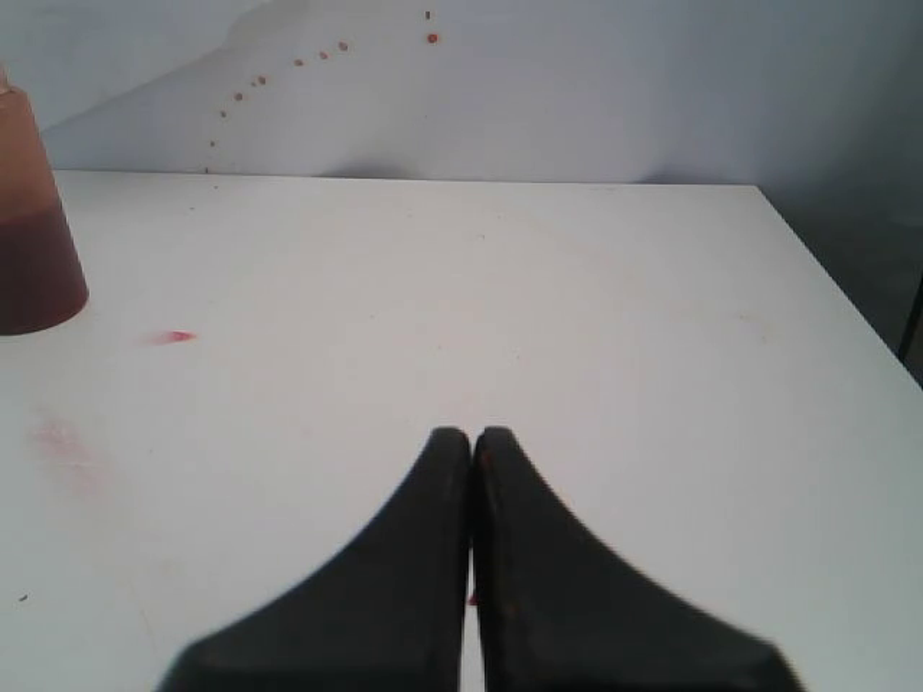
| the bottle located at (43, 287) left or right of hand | Left. |
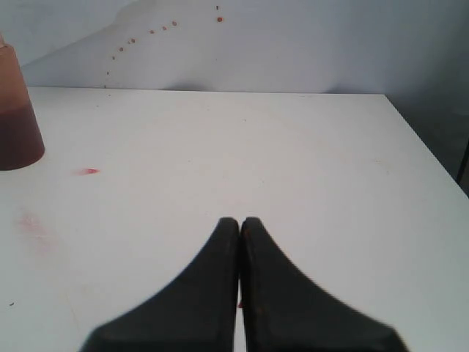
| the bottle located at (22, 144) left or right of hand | Left. |
